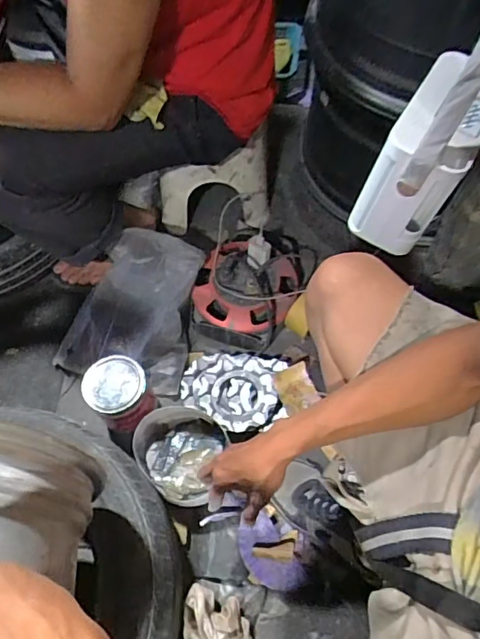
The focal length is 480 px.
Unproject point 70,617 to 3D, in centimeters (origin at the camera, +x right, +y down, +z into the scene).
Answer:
(-10.5, 18.5, 28.3)

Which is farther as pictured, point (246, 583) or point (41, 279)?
point (41, 279)

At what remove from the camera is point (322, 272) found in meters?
0.600

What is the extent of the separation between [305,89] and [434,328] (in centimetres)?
92.8

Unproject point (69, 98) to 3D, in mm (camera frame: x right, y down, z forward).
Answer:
(-214, -274, 622)

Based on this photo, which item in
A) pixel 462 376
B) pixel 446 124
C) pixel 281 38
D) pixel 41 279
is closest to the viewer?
pixel 462 376

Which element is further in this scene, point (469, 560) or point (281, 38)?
point (281, 38)

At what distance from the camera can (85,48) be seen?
0.572 m

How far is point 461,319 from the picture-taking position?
1.880 feet

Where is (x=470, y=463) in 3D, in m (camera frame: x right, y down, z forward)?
(0.233, 0.146, 0.487)

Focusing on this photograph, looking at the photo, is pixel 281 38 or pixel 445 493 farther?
pixel 281 38

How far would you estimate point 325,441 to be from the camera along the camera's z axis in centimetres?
53.9

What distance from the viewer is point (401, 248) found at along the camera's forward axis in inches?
26.86

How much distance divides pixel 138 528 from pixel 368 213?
0.524 metres

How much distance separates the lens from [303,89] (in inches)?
50.07

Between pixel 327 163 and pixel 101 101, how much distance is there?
0.574 meters

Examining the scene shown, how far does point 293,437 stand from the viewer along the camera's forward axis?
54.6 centimetres

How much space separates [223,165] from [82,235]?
299 mm

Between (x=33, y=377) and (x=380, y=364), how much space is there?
2.244 ft

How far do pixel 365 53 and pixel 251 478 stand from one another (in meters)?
0.712

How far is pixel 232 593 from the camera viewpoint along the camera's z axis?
723mm

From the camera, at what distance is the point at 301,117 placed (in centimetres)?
126.2

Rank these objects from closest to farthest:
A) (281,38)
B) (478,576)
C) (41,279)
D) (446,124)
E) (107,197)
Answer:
1. (478,576)
2. (446,124)
3. (107,197)
4. (41,279)
5. (281,38)
